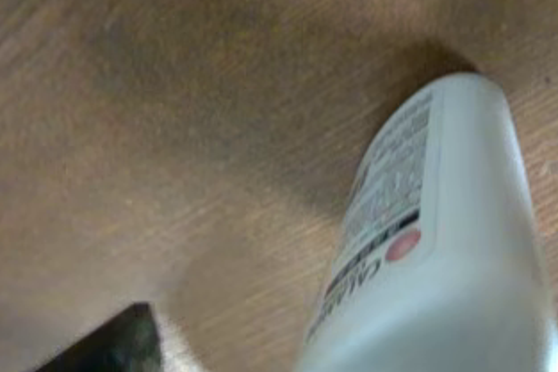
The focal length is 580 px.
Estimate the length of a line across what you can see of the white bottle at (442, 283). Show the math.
Physical span ≈ 3.6 cm
Edges: (342, 249), (555, 322)
Span in the image = sqrt((555 - 342)^2 + (322 - 249)^2) = 225 px
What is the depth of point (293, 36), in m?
0.16
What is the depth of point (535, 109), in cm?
15.6
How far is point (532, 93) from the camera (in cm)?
15.5
